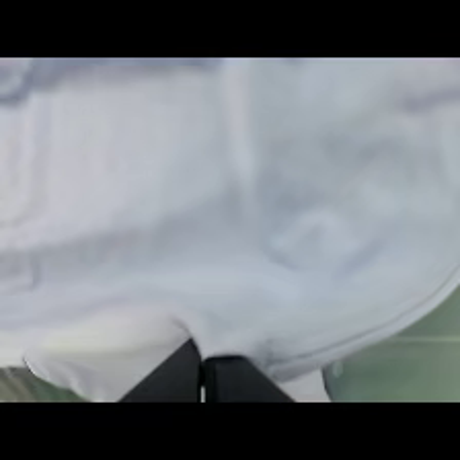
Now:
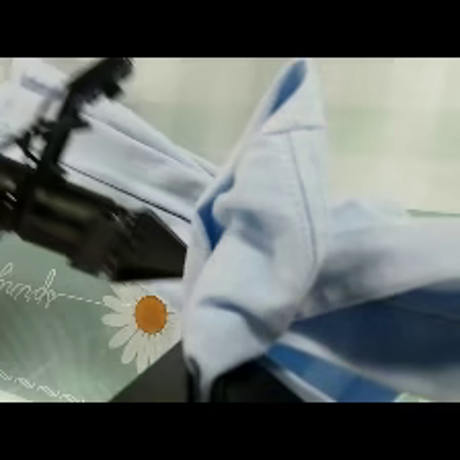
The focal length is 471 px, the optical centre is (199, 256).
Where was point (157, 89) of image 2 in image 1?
out of view
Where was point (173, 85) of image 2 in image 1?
out of view
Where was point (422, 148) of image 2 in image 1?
out of view
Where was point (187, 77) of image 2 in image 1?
out of view
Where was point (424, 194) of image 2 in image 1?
out of view
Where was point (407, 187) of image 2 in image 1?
out of view
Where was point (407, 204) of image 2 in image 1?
out of view
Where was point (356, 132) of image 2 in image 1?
out of view
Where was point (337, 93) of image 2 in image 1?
out of view
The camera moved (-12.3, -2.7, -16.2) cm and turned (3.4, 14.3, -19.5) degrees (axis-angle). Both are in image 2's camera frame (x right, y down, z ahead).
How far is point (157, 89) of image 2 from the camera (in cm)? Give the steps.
In image 1: out of view, so can't triangulate
Depth ≈ 48.2 cm
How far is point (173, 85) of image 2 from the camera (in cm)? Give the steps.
In image 1: out of view, so can't triangulate
Depth ≈ 47.4 cm
